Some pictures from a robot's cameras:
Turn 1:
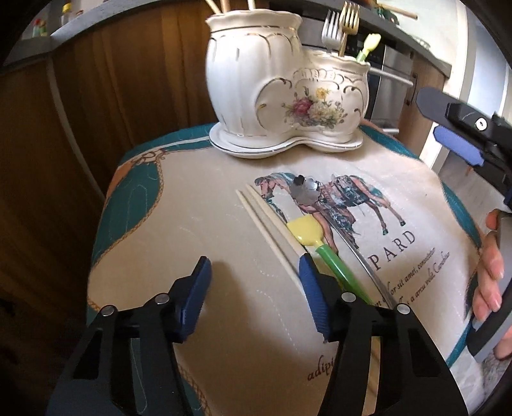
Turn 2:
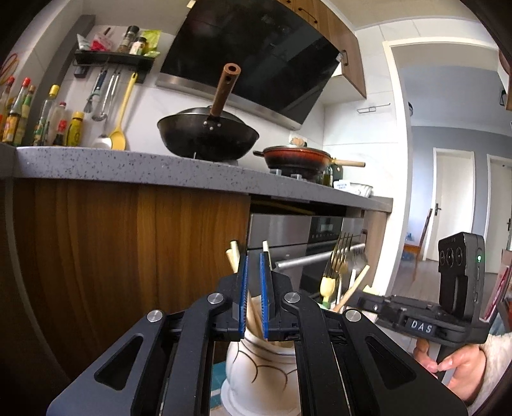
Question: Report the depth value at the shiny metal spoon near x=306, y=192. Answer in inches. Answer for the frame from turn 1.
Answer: approximately 6.7 inches

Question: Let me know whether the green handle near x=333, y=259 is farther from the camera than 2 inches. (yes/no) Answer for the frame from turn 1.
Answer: yes

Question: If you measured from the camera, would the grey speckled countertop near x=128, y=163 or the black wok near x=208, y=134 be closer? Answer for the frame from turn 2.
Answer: the grey speckled countertop

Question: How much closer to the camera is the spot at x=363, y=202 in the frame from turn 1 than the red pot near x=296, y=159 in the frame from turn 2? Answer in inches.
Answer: 24.2 inches

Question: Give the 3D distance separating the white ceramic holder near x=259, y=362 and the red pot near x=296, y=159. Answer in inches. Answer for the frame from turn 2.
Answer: approximately 29.9 inches

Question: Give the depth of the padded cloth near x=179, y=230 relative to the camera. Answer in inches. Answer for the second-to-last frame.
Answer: approximately 5.7 inches

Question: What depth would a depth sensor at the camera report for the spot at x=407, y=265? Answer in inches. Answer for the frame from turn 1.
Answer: approximately 4.7 inches

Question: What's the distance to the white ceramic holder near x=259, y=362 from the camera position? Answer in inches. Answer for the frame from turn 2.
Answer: approximately 4.5 inches

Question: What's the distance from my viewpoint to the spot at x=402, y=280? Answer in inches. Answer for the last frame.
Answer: approximately 70.1 inches

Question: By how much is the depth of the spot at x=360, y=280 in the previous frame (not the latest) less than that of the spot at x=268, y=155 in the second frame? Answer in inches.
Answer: 29.0 inches

